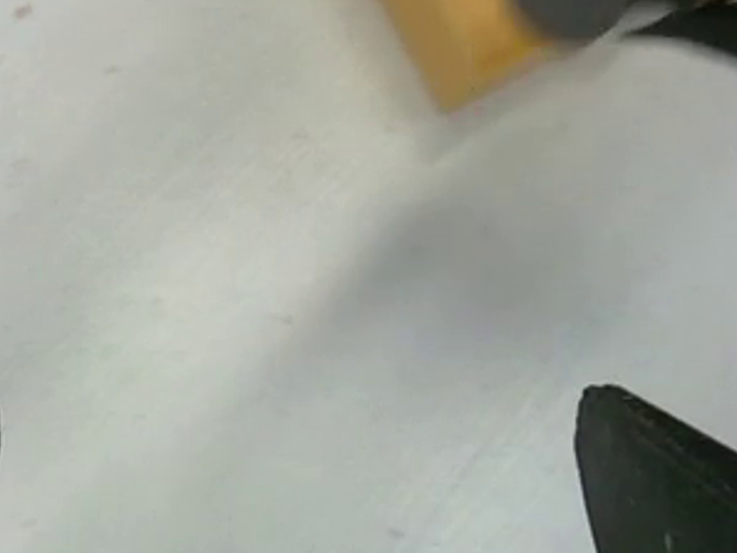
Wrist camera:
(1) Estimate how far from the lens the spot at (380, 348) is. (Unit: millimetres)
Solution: 440 mm
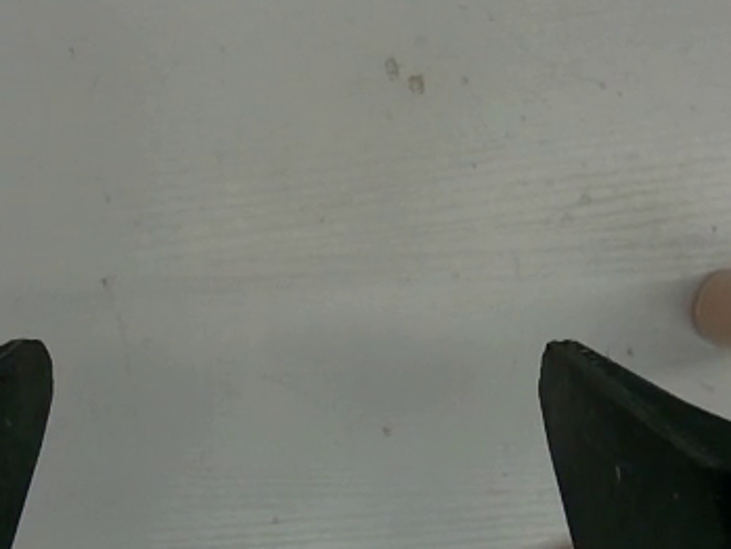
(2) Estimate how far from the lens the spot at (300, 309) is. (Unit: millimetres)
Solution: 314 mm
